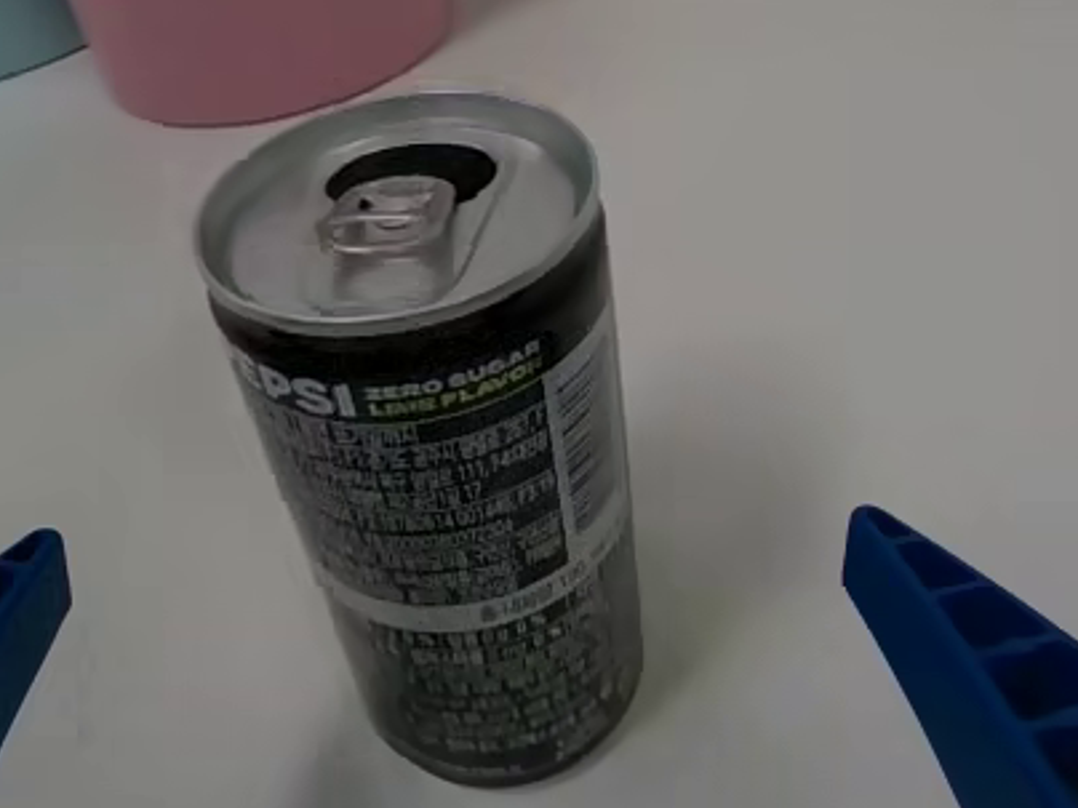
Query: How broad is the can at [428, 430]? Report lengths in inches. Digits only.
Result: 1.9
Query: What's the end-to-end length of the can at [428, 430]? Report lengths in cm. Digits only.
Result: 11.3
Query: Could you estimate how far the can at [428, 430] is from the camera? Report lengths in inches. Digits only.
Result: 4.9
